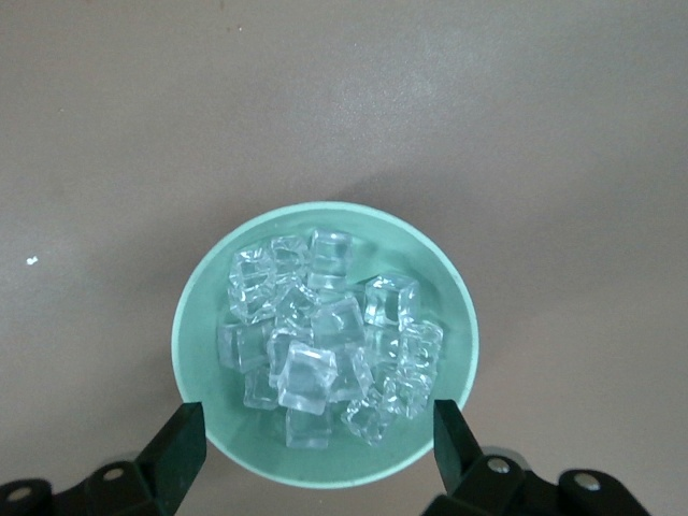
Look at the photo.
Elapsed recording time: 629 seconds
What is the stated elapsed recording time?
629 seconds
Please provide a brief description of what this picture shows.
A pale green round bowl holding a pile of clear, ice-like cubes rests on a plain greyish-brown surface, with two dark gripper fingers visible at the lower edge.
Taking the pale green round bowl @ (205, 323) as the closer one, how much farther is pixel (124, 311)? Answer in a sentence.
From the viewpoint, pixel (124, 311) is farther than the pale green round bowl @ (205, 323) by approximately 0.032 metres.
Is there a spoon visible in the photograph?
No, there is no spoon visible.
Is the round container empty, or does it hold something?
It holds a pile of clear cubes.
How far is pixel (372, 378) from the pale green round bowl @ (205, 323)? Reply in plain English.
Straight-line distance, pixel (372, 378) to the pale green round bowl @ (205, 323): 0.087 metres.
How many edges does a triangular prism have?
Nine edges
